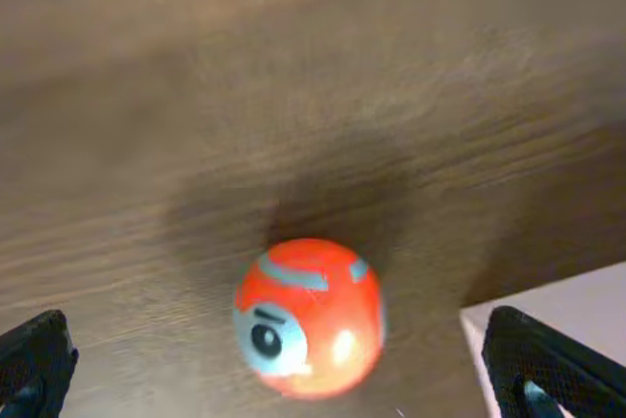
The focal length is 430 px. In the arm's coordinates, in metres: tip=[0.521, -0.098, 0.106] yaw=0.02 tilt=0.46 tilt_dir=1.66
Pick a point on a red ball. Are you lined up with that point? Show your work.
Red ball: pixel (310, 306)
Spot straight below the gripper: (287, 269)
Gap right in the picture ≈ 0.009 m
Gap up in the picture ≈ -0.013 m
Picture right, in the arm's axes = (cos(yaw), sin(yaw)) = (cos(0.02), sin(0.02)) = (1.000, 0.020)
Picture up, in the arm's axes = (-sin(yaw), cos(yaw)) = (-0.020, 1.000)
Move = gap right × picture right + gap up × picture up = 0.009 × (1.000, 0.020) + (-0.013) × (-0.020, 1.000) = (0.009, -0.013) m
New position = tip + move = (0.521, -0.098) + (0.009, -0.013) = (0.530, -0.111) m
Distance to move = √(0.009² + (-0.013)²) = 0.016 m
Lined up (within 0.02 m)? 0.016 < 0.02, so yes
